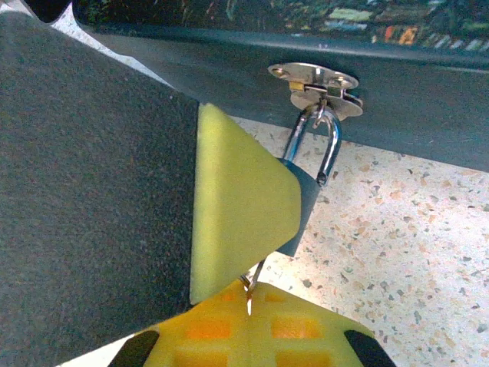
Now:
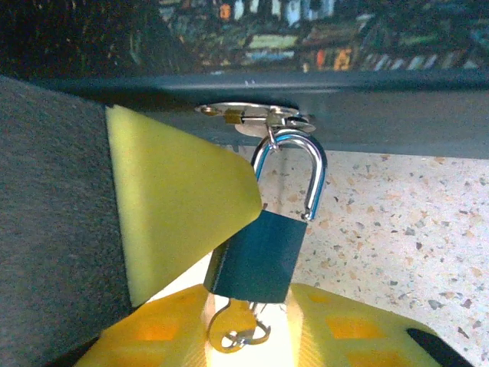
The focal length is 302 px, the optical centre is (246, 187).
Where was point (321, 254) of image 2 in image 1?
[389, 224]
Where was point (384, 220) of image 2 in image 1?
[461, 195]
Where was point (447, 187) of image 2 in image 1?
out of view
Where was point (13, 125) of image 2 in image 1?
moved
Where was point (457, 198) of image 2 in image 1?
out of view
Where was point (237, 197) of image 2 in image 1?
moved
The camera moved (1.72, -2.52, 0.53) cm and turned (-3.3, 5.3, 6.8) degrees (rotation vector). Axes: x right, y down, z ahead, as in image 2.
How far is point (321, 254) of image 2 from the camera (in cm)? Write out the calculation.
Match in image 1: (389, 224)
Lens distortion: small
With the camera's turn undone = (389, 224) rotated by (3.3, -5.3, -6.8) degrees = (358, 191)
Shift in y = 191 - 254 = -63 px
Pixels from centre = 191 - 187 = 4 px
Depth = (focal length * move down - pixels from centre * move ahead) / shift = (302 * (-2.52) - 4 * 0.53) / (-63) = (-761.04 - 2.12) / (-63) = -763.16 / (-63) = 12.1 cm
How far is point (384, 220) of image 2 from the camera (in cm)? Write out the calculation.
Match in image 1: (461, 195)
Lens distortion: small
With the camera's turn undone = (461, 195) rotated by (3.3, -5.3, -6.8) degrees = (420, 155)
Shift in y = 155 - 220 = -65 px
Pixels from centre = 155 - 187 = -32 px
Depth = (focal length * move down - pixels from centre * move ahead) / shift = (302 * (-2.52) - (-32) * 0.53) / (-65) = (-761.04 - (-16.96)) / (-65) = -744.08 / (-65) = 11.4 cm
